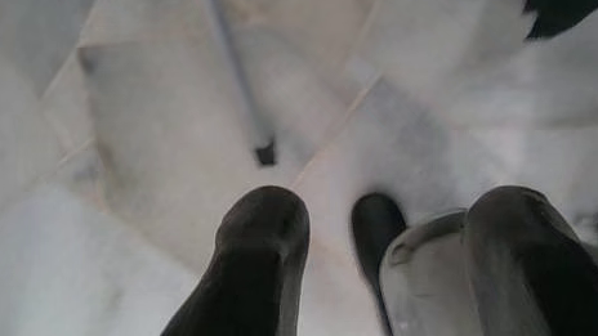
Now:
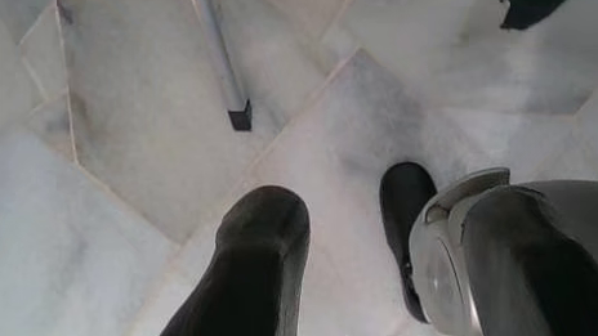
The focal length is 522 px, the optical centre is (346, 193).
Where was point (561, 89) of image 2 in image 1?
[583, 101]
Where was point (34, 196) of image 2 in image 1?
[66, 247]
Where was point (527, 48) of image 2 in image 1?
[547, 63]
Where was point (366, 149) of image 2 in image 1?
[394, 176]
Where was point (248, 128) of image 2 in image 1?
[274, 162]
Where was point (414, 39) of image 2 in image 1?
[433, 63]
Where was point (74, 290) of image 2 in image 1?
out of view
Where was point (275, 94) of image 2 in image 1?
[299, 128]
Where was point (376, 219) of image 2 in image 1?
hidden
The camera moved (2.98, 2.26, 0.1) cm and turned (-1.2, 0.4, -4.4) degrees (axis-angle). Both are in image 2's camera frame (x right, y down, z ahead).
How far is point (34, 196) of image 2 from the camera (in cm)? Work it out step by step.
In image 1: (66, 247)
Lens distortion: small
Corrected for the turn = (66, 247) rotated by (1.2, -0.4, 4.4) degrees = (59, 214)
Parallax in x = 59 - 34 = 25 px
Pixels from centre = 59 - 346 = -287 px
Depth = (focal length × move right - pixels from centre × move ahead) / parallax = (522 × 2.98 - (-287) × 0.1) / 25 = (1555.56 - (-28.7)) / 25 = 1584.26 / 25 = 63.4 cm
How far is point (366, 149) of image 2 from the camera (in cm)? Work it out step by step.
In image 1: (394, 176)
Lens distortion: small
Corrected for the turn = (394, 176) rotated by (1.2, -0.4, 4.4) degrees = (392, 169)
Parallax in x = 392 - 366 = 26 px
Pixels from centre = 392 - 346 = 46 px
Depth = (focal length × move right - pixels from centre × move ahead) / parallax = (522 × 2.98 - 46 × 0.1) / 26 = (1555.56 - 4.6) / 26 = 1550.96 / 26 = 59.7 cm
